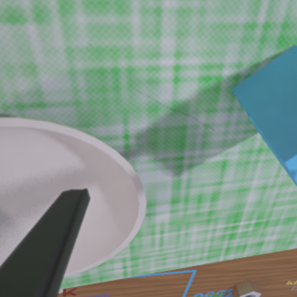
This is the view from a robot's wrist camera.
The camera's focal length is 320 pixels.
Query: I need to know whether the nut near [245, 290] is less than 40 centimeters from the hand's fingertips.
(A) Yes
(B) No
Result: (A)
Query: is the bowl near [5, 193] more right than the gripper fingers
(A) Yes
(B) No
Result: (B)
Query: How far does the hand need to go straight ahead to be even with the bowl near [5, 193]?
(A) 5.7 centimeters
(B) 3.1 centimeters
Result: (B)
